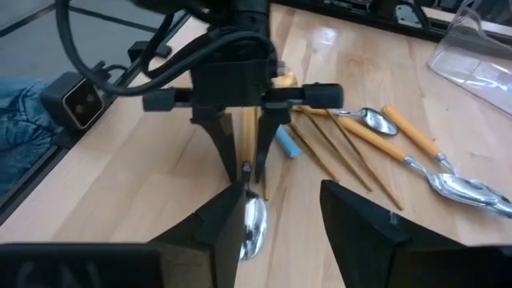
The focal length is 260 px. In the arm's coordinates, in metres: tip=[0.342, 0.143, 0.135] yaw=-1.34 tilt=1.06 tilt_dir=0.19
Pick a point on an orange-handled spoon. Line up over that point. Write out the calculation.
Orange-handled spoon: pixel (252, 220)
Going straight down, the gripper lands at: (256, 274)
Gap right in the picture ≈ -0.005 m
Gap up in the picture ≈ 0.045 m
Picture right, in the arm's axes = (cos(yaw), sin(yaw)) = (cos(-1.34), sin(-1.34)) = (0.229, -0.973)
Picture up, in the arm's axes = (-sin(yaw), cos(yaw)) = (0.973, 0.229)
Move = gap right × picture right + gap up × picture up = -0.005 × (0.229, -0.973) + 0.045 × (0.973, 0.229) = (0.043, 0.015) m
Goal = tip + move = (0.342, 0.143) + (0.043, 0.015) = (0.385, 0.158) m
Length of the move = √(0.043² + 0.015²) = 0.046 m
Lined up to begin with (within 0.02 m)? 0.046 ≥ 0.02, so no
